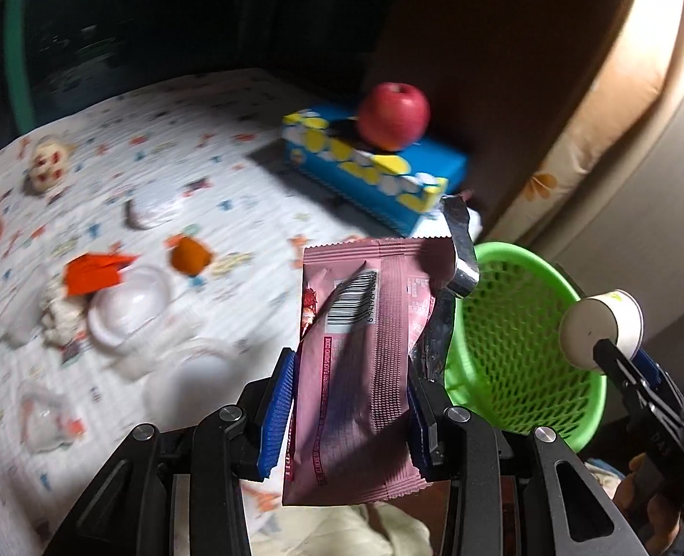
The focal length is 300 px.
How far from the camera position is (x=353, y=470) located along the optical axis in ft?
0.297

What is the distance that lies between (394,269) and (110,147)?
0.551 meters

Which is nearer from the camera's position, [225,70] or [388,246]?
[388,246]

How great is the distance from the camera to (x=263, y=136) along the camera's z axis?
46.2 cm

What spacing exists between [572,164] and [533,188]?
12.6cm

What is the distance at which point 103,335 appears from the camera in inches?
8.13

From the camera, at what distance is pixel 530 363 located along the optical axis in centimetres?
39.3

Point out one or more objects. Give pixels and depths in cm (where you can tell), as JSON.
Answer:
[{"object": "pink snack wrapper", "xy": [357, 356], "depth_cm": 11.2}, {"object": "orange scrap", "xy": [94, 269], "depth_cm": 19.1}, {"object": "blue tissue box", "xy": [372, 166], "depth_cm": 32.7}, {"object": "green mesh basket", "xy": [527, 356]}, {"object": "red apple", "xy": [394, 115], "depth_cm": 29.2}, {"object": "patterned tablecloth", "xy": [226, 128], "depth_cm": 45.9}]

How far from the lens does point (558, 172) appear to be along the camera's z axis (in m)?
0.534

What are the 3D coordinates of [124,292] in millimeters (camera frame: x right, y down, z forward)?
(-208, 13, 231)

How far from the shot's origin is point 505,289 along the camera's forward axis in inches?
15.31

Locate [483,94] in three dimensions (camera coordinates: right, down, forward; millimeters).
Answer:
(196, -257, 326)

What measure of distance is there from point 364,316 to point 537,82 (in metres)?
0.392

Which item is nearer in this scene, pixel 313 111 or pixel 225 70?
pixel 313 111

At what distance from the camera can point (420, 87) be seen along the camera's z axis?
1.238ft

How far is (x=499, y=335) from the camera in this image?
444 millimetres

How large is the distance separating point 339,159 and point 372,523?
49.9 cm

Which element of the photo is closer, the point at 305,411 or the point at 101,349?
the point at 305,411
